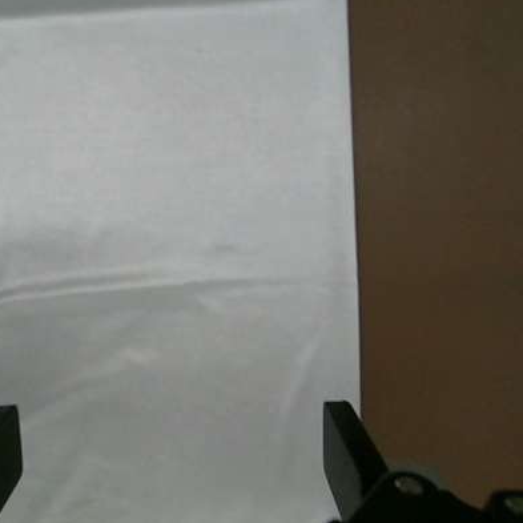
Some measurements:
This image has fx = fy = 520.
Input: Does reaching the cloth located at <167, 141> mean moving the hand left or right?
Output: left
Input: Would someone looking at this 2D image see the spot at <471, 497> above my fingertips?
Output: no
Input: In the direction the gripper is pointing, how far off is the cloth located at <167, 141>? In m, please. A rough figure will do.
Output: 0.40
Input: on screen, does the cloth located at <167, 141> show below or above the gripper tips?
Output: above
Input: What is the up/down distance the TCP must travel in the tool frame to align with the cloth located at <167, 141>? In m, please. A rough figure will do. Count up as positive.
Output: +0.10
